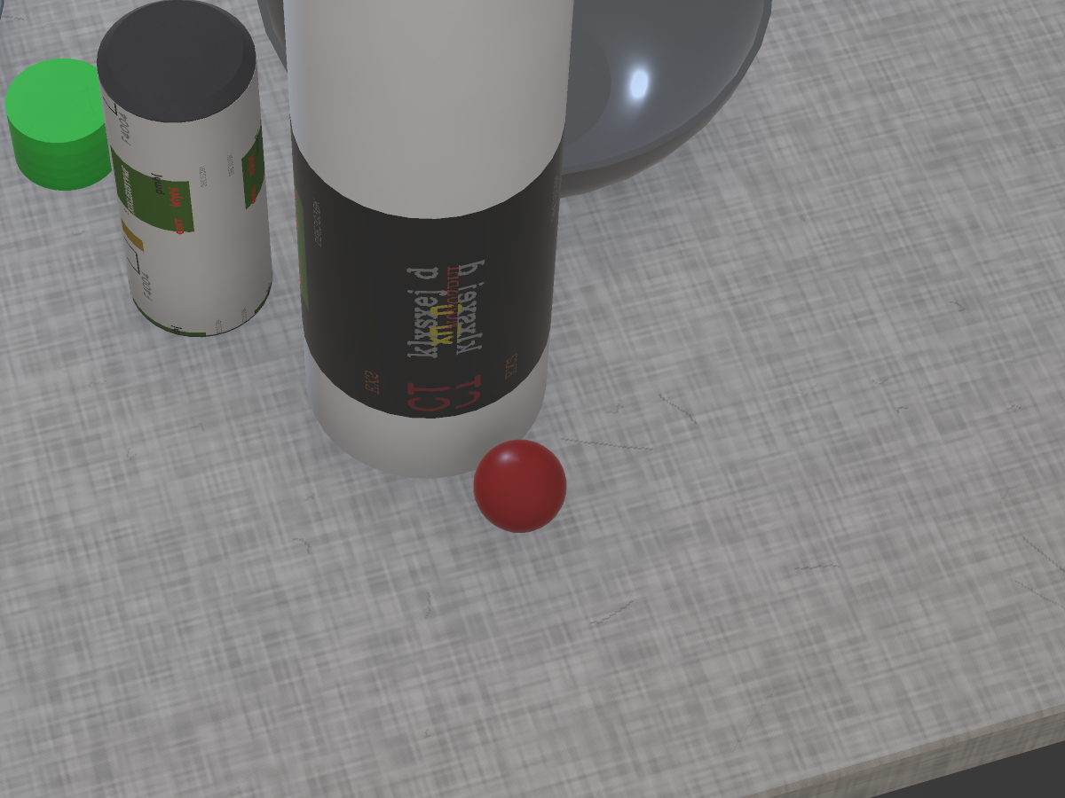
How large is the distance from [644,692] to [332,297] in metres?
0.173

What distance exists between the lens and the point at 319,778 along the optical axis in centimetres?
92.7

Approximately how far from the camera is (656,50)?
3.576 ft

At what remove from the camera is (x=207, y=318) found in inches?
39.67

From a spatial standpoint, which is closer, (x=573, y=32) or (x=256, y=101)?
(x=256, y=101)

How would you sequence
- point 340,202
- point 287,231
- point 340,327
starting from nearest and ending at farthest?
point 340,202
point 340,327
point 287,231

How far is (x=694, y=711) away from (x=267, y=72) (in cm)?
32.0

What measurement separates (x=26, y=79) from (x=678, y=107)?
0.248 m

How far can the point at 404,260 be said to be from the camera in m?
0.881

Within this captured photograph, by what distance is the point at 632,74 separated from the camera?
1.090m

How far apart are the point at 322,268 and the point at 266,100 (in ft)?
0.625

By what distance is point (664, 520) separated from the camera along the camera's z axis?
38.82 inches

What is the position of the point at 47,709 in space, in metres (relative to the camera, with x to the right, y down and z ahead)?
(-0.164, 0.105, 0.937)

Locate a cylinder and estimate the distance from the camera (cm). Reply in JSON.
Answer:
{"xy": [59, 124], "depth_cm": 103.6}

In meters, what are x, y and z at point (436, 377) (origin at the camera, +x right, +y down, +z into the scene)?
(-0.033, -0.007, 0.937)

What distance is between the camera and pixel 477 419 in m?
0.967

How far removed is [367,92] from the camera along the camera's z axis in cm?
81.6
